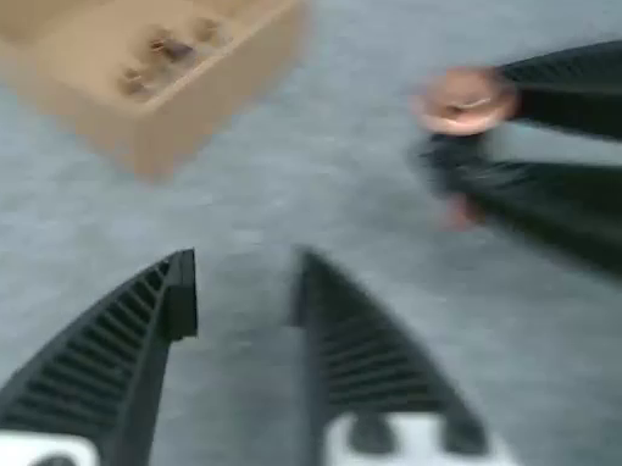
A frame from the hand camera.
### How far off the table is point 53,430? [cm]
19.3 cm.

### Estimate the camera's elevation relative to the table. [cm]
27.8 cm.

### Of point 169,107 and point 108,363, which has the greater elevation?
Point 108,363.

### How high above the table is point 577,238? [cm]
17.9 cm.

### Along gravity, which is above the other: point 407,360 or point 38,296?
Point 407,360.

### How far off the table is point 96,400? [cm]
18.9 cm.

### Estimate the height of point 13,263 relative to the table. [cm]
0.0 cm.

